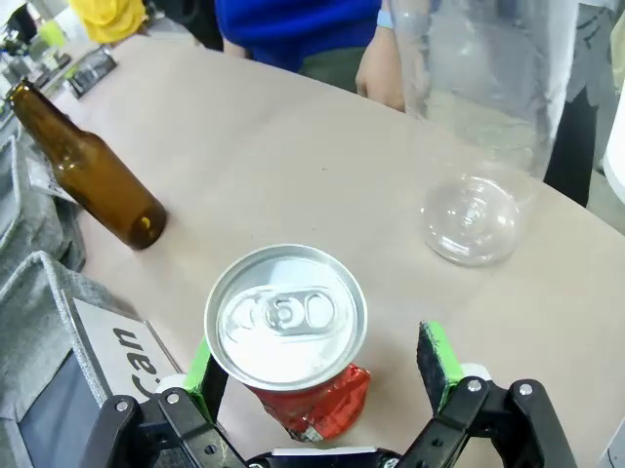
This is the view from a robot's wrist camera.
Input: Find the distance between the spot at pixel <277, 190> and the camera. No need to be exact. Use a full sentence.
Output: From the lens, the spot at pixel <277, 190> is about 31cm away.
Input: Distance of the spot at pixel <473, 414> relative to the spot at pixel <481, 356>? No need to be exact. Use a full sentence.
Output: The spot at pixel <481, 356> and the spot at pixel <473, 414> are 13cm apart.
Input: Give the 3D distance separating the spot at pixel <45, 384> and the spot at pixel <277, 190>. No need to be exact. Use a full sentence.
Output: As the crow flies, the spot at pixel <45, 384> to the spot at pixel <277, 190> is 30cm.
